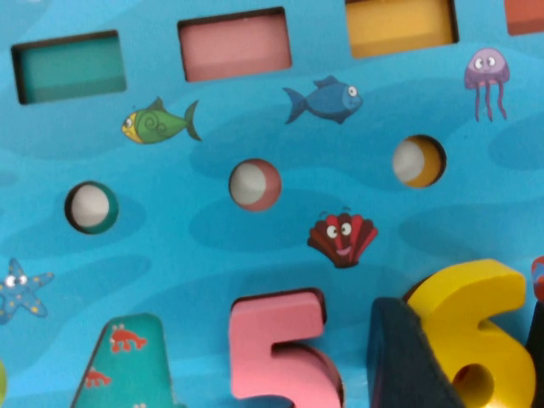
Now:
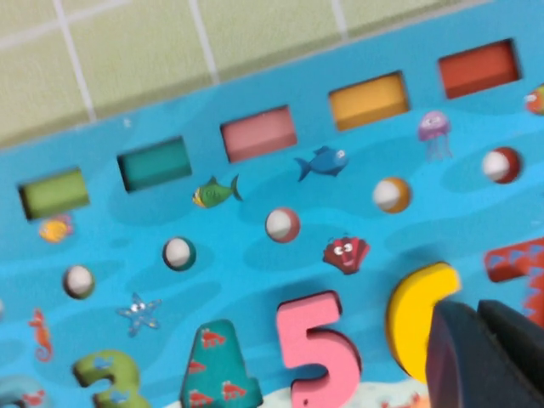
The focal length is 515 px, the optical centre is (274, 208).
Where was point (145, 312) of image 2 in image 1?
[27, 289]
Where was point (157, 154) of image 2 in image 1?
[77, 53]
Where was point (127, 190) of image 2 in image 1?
[21, 101]
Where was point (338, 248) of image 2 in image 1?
[332, 228]
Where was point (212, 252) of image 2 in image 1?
[144, 211]
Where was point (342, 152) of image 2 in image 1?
[353, 90]
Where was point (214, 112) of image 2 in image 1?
[173, 0]
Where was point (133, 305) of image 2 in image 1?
[9, 277]
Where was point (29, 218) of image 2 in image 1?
out of view
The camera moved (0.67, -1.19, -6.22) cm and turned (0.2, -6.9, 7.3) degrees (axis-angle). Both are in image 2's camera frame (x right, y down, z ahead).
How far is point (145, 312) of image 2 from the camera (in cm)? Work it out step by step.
Match in image 1: (27, 289)
Lens distortion: small
With the camera's turn undone = (27, 289) rotated by (-0.2, 6.9, -7.3) degrees = (111, 312)
Parallax in x = 111 - 145 = -34 px
Pixels from centre = 111 - 274 = -163 px
Depth = (focal length · move right - pixels from centre · move ahead) / parallax = (515 · 0.67 - (-163) · (-6.22)) / (-34) = (345.05 - 1013.86) / (-34) = -668.81 / (-34) = 19.7 cm
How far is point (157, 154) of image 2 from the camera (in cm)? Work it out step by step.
Match in image 1: (77, 53)
Lens distortion: small
With the camera's turn undone = (77, 53) rotated by (-0.2, 6.9, -7.3) degrees = (128, 82)
Parallax in y = 82 - 154 = -72 px
Pixels from centre = 82 - 208 = -126 px
Depth = (focal length · move down - pixels from centre · move ahead) / parallax = (515 · (-1.19) - (-126) · (-6.22)) / (-72) = (-612.85 - 783.72) / (-72) = -1396.57 / (-72) = 19.4 cm
